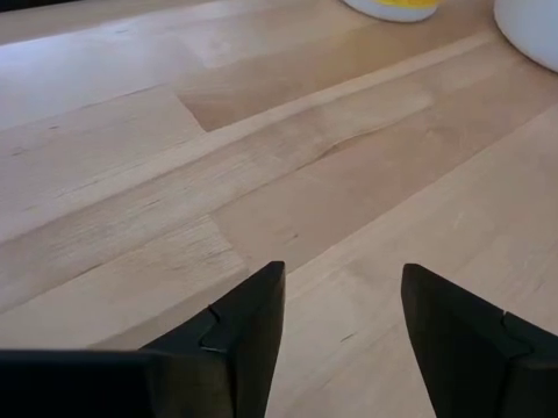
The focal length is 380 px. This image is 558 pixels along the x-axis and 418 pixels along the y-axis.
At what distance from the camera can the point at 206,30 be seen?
0.840ft

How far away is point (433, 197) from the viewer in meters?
0.203

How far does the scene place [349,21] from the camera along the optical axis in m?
0.291

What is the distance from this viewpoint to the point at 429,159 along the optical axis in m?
0.220

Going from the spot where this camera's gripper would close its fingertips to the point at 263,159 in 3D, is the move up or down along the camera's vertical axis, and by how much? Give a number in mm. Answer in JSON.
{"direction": "up", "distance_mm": 46}

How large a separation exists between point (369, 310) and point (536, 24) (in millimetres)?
279

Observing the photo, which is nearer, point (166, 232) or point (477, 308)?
point (477, 308)

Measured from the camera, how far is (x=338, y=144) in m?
0.216

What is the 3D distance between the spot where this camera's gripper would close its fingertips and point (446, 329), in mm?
37

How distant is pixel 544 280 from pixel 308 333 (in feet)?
0.426

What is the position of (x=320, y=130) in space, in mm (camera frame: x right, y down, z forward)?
(24, -46, 219)

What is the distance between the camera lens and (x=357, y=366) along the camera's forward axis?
149mm

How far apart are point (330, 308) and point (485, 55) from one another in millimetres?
263

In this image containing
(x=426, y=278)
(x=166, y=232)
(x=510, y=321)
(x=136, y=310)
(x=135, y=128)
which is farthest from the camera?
(x=135, y=128)

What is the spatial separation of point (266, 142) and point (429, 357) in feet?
0.491

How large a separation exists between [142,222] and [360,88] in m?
0.162

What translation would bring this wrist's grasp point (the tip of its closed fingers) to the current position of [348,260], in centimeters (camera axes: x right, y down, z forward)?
(1.4, 0.4, 6.7)

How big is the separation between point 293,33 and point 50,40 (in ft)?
0.497

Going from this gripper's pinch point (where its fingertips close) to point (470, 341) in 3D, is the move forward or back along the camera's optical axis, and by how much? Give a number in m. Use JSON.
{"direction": "back", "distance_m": 0.042}

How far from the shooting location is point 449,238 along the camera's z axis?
0.190 meters

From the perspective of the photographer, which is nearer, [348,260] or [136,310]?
[136,310]

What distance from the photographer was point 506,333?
0.202ft

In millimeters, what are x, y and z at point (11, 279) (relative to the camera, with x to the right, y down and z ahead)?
(-102, 27, 151)

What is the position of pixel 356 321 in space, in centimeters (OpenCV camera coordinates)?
(3.3, 4.8, 15.9)

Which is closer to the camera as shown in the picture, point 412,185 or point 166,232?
point 166,232

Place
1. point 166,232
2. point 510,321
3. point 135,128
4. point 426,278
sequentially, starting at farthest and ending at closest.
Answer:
point 135,128, point 166,232, point 426,278, point 510,321

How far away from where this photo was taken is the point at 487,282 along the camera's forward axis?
178 mm
